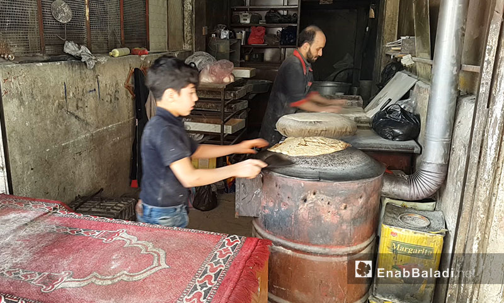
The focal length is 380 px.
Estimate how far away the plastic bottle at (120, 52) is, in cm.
431.2
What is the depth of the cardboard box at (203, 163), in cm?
517.6
